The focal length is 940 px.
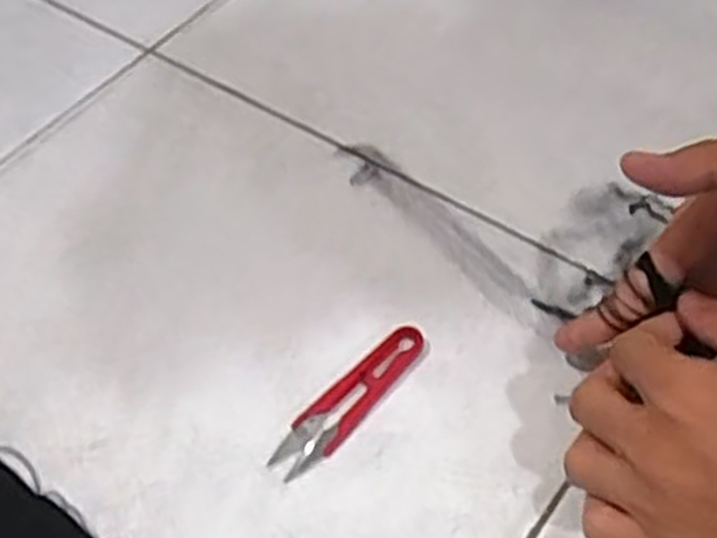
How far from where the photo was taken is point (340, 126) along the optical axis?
59.7cm

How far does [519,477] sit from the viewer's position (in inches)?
17.42

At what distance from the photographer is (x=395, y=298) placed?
513 mm

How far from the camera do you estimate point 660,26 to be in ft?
2.158

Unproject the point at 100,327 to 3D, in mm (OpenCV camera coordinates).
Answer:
(-139, 31, 509)

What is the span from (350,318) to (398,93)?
18.2 cm

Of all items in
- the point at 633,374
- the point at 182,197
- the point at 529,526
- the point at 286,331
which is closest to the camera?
the point at 633,374

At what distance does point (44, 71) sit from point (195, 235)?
0.182 m

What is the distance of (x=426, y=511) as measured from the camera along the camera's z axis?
0.432 m

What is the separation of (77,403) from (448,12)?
0.384 meters

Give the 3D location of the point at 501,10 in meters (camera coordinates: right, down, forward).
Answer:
(0.104, -0.188, 0.680)

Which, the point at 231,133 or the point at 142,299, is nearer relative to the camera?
the point at 142,299

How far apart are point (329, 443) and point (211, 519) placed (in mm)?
66

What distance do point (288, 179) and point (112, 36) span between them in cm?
19.0

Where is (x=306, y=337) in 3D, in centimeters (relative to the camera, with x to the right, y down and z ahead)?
(-2.7, 3.7, 49.7)

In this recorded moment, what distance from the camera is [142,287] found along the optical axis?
0.525 meters

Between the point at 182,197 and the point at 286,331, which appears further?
the point at 182,197

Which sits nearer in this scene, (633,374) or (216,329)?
(633,374)

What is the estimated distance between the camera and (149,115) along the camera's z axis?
0.608m

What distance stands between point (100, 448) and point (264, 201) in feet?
0.574

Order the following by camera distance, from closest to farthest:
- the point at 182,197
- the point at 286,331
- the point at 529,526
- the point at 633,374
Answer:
the point at 633,374, the point at 529,526, the point at 286,331, the point at 182,197

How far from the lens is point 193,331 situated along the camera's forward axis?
0.503m

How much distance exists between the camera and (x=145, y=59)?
0.642 m
